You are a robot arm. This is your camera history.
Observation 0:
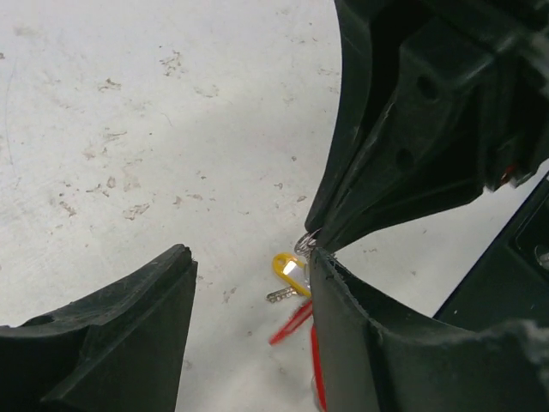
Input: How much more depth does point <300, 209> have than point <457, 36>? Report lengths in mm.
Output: 247 millimetres.
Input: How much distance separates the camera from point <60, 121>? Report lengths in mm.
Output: Its depth is about 310 millimetres.
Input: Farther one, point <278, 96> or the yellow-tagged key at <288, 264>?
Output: Point <278, 96> is further.
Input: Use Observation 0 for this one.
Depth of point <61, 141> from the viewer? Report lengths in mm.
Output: It's about 302 millimetres away.
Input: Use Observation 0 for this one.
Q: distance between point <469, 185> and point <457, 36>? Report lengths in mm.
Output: Looks like 80 millimetres.
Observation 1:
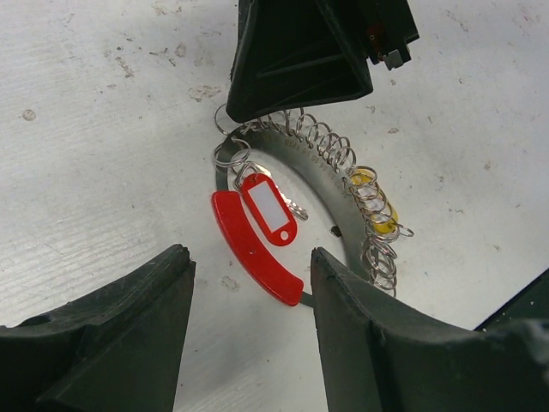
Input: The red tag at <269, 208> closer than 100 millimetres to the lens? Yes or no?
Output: no
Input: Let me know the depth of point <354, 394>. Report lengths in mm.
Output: That's 75 millimetres.
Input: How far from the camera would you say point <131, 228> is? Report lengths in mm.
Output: 201 millimetres or so.
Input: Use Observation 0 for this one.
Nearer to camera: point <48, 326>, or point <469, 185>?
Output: Going with point <48, 326>.
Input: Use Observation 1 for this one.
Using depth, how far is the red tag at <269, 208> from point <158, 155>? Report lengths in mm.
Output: It's about 75 millimetres.
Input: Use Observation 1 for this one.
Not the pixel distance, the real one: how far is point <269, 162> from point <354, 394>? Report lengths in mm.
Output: About 183 millimetres.
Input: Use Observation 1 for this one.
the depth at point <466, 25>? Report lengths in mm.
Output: 361 millimetres from the camera.
